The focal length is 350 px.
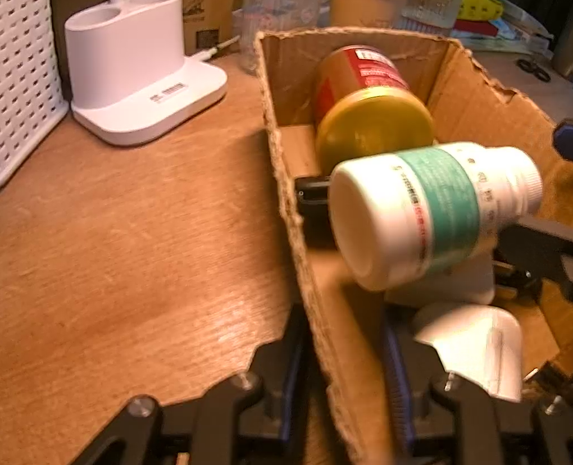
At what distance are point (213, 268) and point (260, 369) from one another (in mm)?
66

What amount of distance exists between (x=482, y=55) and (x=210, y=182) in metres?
0.416

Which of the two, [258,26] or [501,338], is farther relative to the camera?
[258,26]

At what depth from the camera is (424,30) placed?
10.35 inches

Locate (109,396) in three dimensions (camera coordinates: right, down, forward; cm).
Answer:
(-6.9, 6.1, 10.8)

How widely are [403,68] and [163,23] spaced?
0.536 ft

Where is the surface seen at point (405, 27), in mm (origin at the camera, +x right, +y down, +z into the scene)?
(103, -191, 265)

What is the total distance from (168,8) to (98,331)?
20.0cm

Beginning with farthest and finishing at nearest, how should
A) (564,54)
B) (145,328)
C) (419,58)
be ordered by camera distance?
(564,54) → (419,58) → (145,328)

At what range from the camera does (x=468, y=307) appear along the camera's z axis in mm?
111

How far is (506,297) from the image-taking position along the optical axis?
0.135m

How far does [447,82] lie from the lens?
0.186 metres

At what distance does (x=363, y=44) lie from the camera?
0.571 feet

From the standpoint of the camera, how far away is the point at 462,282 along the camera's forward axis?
0.381 ft

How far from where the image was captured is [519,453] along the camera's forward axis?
5.3 cm

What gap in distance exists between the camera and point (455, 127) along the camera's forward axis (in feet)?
0.614

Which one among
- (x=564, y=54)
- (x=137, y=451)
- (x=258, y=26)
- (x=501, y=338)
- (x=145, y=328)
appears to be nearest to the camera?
(x=137, y=451)

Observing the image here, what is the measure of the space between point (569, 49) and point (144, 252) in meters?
0.620

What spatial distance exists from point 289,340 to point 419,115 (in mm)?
110

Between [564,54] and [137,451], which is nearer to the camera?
[137,451]

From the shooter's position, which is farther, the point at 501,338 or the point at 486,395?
the point at 501,338

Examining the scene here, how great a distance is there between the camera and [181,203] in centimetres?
16.7

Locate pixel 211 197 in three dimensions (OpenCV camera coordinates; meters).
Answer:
(-0.038, -0.017, 0.170)
